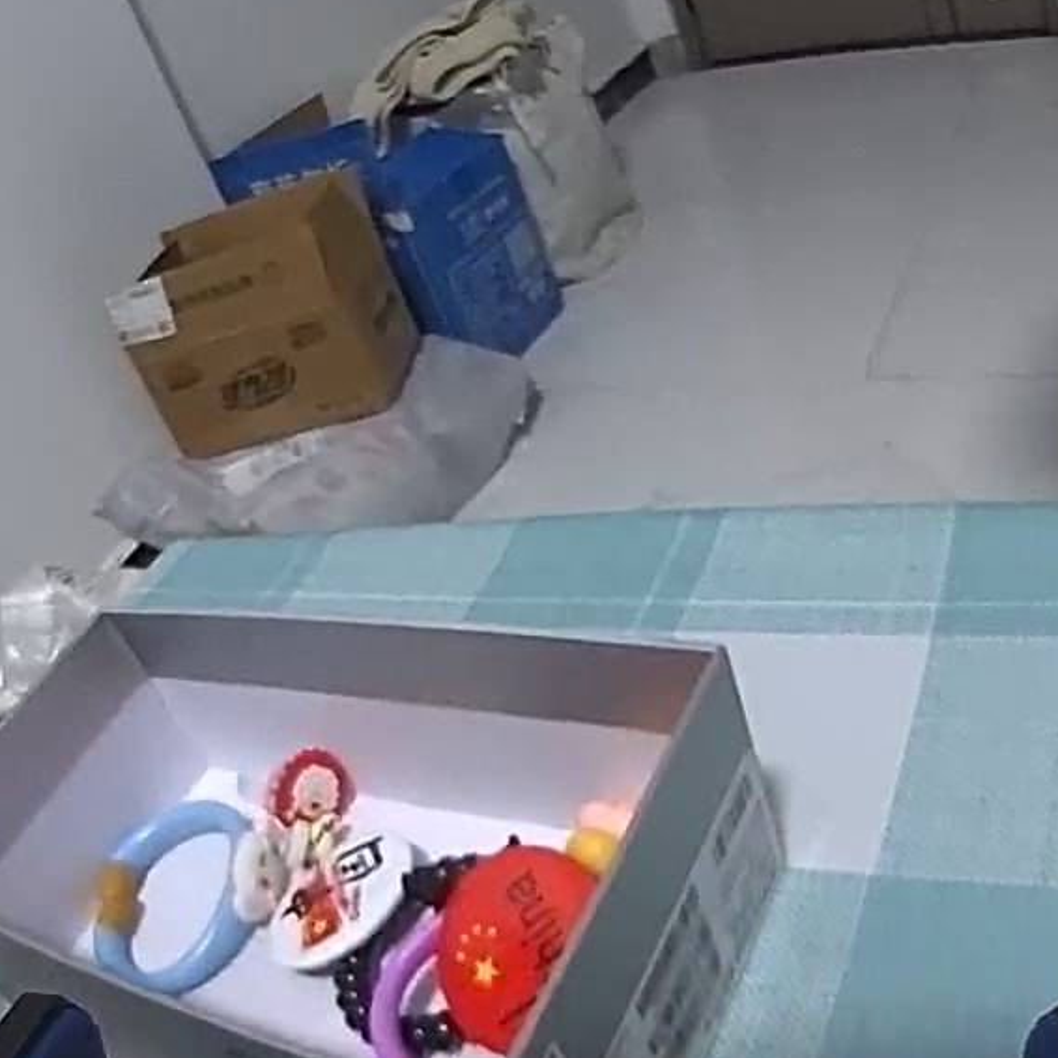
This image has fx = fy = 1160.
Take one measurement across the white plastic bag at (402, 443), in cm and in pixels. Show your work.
Real span ≈ 43.6 cm
Opposite edges: (170, 541), (531, 389)
Apparent span = √((531 - 170)² + (541 - 389)²) = 392 px
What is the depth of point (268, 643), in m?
0.274
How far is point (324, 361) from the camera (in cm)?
114.3
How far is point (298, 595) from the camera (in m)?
0.391
